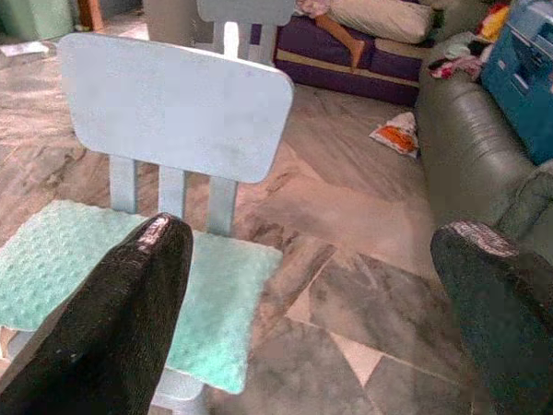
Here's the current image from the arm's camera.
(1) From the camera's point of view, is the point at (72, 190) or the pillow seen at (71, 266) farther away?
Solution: the point at (72, 190)
